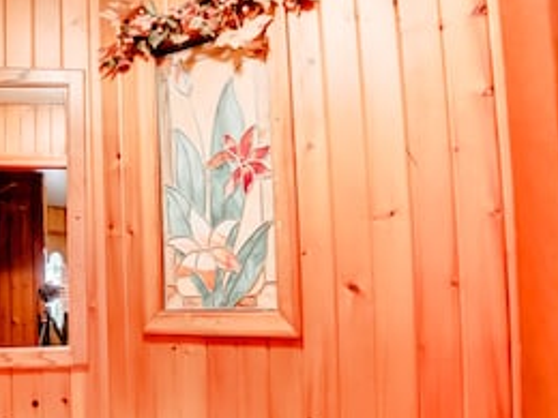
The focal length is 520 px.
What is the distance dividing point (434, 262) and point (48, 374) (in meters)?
1.11

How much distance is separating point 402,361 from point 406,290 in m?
0.17

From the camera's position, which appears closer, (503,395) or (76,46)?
(503,395)

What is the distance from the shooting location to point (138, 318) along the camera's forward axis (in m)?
1.51

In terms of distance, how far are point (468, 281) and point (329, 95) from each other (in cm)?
55

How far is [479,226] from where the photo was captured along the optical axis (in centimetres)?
130

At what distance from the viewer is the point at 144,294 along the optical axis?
1.50 meters

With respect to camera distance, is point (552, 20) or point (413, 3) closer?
point (552, 20)

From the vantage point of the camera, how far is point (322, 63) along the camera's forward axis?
145 cm

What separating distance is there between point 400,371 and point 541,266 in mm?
949

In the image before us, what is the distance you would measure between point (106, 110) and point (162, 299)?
625 millimetres

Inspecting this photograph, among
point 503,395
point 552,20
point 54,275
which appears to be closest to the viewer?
point 552,20

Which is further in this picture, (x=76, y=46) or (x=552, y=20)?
(x=76, y=46)

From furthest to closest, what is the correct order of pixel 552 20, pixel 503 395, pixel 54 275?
pixel 54 275
pixel 503 395
pixel 552 20

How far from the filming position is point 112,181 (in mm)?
1573

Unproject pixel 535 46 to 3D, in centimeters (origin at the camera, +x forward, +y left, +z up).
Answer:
(44, -16, 11)

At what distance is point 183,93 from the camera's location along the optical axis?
5.05 feet

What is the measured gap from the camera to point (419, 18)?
1384 mm

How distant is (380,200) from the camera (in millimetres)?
1371

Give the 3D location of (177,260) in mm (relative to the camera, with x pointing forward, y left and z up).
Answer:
(1492, 307, -153)

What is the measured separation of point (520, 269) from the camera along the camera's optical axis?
1.47 feet

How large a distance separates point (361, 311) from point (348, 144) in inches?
16.2

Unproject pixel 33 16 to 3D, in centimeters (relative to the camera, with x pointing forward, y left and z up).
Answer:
(158, 79, 62)
